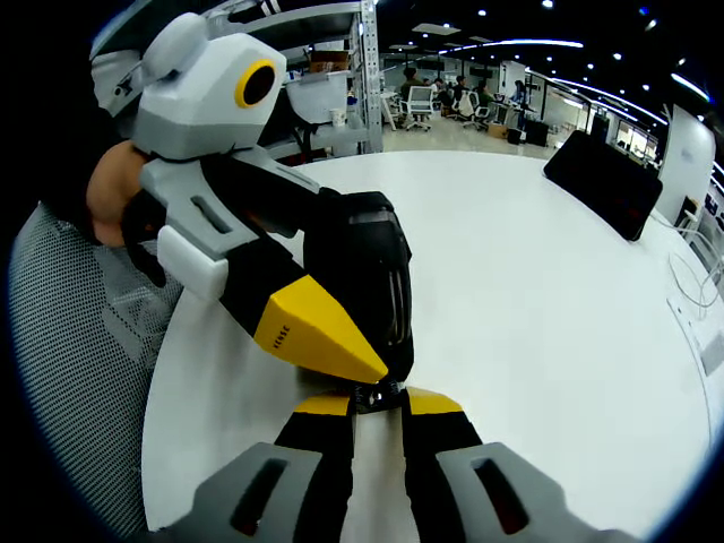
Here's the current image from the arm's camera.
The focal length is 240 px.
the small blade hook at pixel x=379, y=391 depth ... 11 cm.
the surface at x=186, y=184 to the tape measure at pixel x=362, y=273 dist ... 9 cm.
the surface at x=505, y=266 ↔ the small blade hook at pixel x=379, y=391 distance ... 15 cm.
